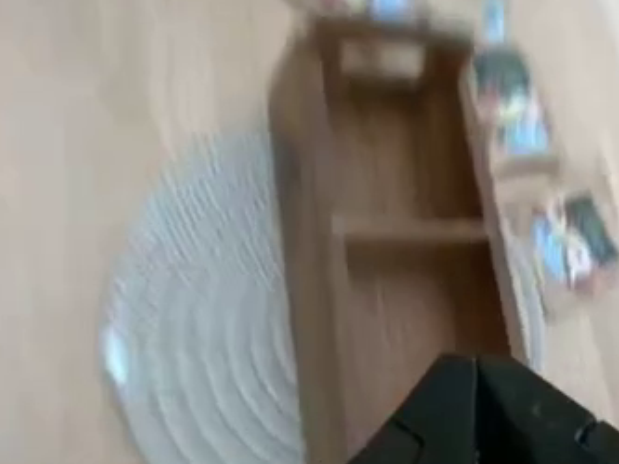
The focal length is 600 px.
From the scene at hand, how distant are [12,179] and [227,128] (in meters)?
0.085

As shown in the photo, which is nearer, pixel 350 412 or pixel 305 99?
pixel 350 412

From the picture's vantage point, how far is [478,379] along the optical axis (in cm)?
8.6

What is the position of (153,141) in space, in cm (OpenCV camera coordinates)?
(-6.3, -3.7, 26.7)

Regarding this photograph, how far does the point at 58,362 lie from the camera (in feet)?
0.741

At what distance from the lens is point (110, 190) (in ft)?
0.833

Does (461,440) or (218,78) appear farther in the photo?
(218,78)

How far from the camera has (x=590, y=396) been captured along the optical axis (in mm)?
291

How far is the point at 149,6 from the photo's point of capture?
28.9 cm

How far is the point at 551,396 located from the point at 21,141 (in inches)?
9.04

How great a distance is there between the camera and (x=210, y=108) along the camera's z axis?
281 millimetres

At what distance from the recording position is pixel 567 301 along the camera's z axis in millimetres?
303

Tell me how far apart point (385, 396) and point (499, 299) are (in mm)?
64

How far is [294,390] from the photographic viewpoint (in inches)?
9.68

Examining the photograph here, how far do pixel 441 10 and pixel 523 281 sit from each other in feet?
0.530

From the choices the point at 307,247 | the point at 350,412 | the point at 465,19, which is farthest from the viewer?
the point at 465,19

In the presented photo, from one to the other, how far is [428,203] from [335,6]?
115 mm

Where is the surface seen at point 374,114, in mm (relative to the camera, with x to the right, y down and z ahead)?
(33, -57, 295)

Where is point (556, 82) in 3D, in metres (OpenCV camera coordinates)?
(0.156, -0.095, 0.364)

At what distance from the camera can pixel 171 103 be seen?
276mm

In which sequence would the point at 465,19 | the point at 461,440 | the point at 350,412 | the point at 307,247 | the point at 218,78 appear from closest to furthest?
the point at 461,440 < the point at 350,412 < the point at 307,247 < the point at 218,78 < the point at 465,19

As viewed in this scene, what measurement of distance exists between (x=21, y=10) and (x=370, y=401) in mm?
214

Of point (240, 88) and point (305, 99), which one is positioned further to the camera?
point (240, 88)
